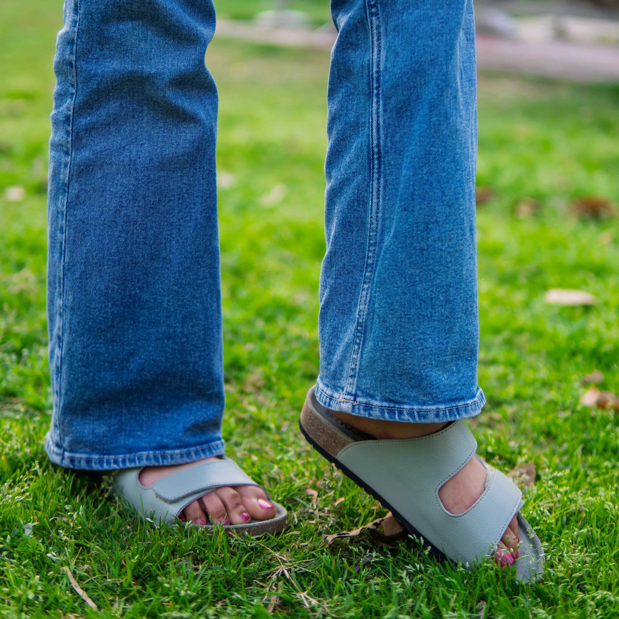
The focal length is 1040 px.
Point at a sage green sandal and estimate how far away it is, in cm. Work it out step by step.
Position in the image: (421, 483)
Endpoints: (301, 413), (542, 558)
Apparent size = sqrt((542 - 301)^2 + (558 - 413)^2) = 281 px
Physical size ≈ 23.5 cm
Depth = focal length * physical size / apparent size = 1040 * 23.5 / 281 = 87.0 cm
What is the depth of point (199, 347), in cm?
92.7
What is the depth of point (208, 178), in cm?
91.5
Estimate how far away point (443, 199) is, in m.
0.82
